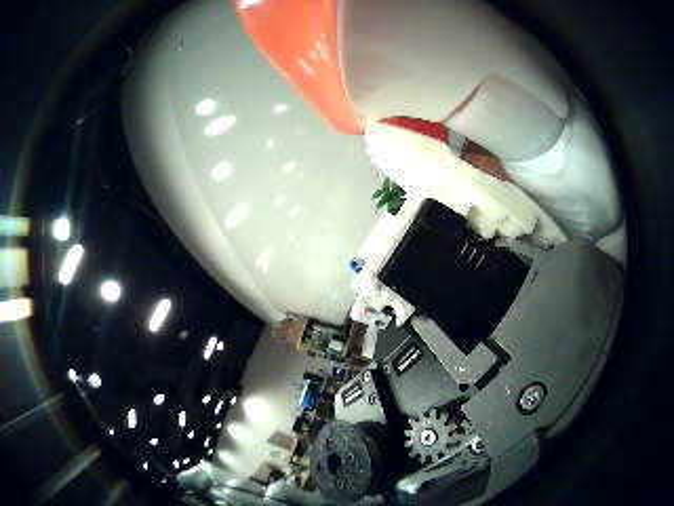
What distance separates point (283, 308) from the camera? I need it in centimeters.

251.1 centimeters

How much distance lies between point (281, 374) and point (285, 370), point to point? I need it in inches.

9.1 inches

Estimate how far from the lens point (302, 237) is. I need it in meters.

0.960 meters

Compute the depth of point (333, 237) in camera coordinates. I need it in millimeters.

879 millimeters

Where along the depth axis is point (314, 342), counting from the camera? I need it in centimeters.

153.8 centimeters

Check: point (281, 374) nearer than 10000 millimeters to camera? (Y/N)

Y

